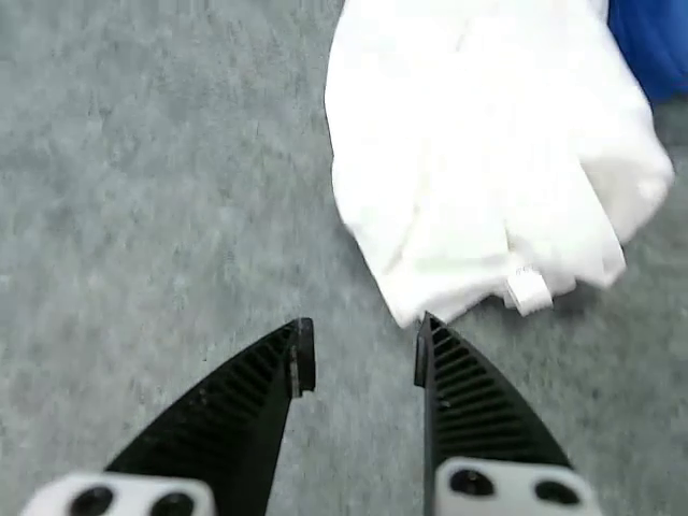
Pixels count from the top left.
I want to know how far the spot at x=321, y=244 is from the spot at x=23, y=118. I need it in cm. roughly 15.2 centimeters
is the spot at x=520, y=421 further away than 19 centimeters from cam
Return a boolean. False
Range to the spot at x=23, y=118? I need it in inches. Maybe 9.0 inches.
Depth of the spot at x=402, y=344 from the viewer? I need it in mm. Depth: 217 millimeters.
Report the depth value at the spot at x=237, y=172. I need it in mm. Somewhere near 222 millimeters.
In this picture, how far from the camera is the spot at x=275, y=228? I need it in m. I'd estimate 0.221 meters.
